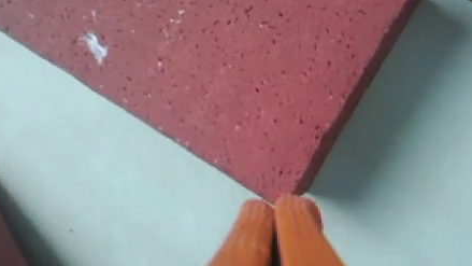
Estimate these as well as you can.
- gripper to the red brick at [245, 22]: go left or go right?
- Left
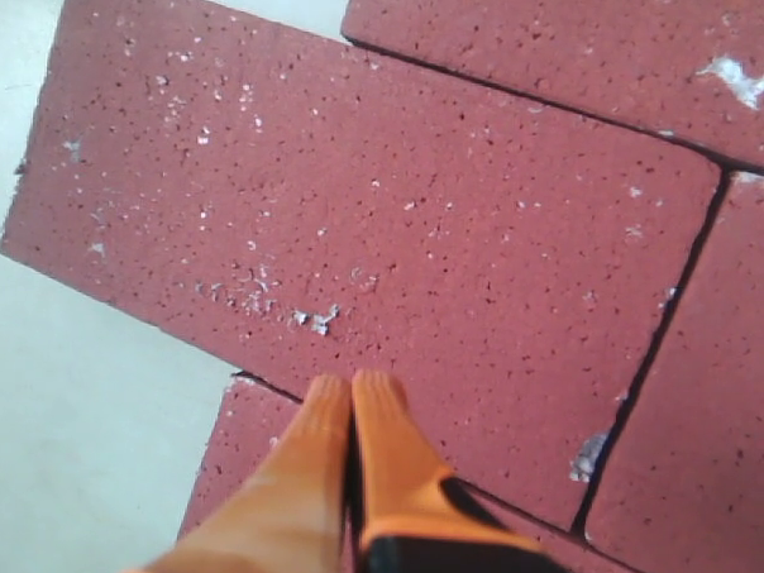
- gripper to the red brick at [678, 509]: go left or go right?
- Right
